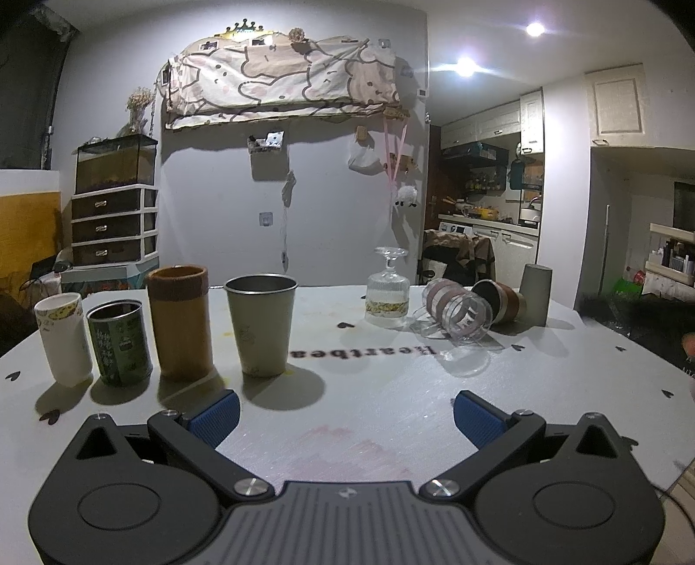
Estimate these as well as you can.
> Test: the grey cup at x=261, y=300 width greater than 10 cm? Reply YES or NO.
NO
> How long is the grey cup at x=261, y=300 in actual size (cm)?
12.0 cm
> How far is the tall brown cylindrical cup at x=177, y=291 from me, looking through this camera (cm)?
29.6 cm
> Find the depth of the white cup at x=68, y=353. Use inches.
10.3 in
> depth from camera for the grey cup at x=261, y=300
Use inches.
12.4 in
